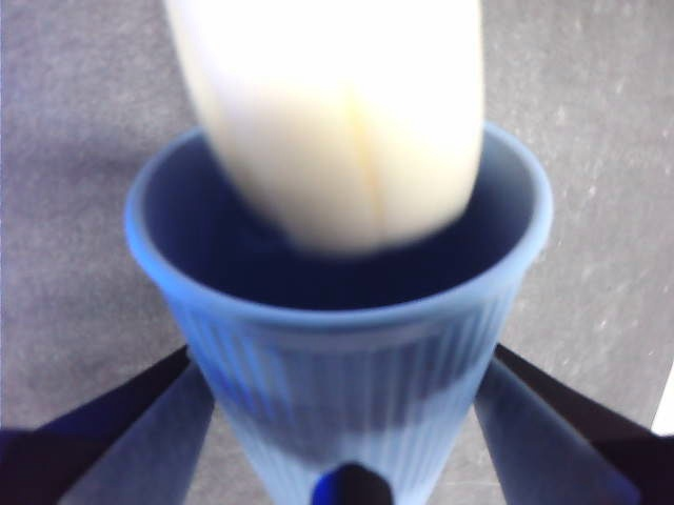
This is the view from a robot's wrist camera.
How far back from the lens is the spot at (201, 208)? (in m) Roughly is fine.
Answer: Approx. 0.11m.
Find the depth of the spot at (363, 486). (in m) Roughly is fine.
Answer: Approx. 0.08m.
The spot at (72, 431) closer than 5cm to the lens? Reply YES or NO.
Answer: NO.
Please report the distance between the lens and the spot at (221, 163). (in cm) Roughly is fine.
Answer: Approx. 11cm.
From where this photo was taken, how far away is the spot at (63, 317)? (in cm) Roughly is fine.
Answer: Approx. 15cm.
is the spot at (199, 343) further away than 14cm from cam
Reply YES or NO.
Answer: NO.
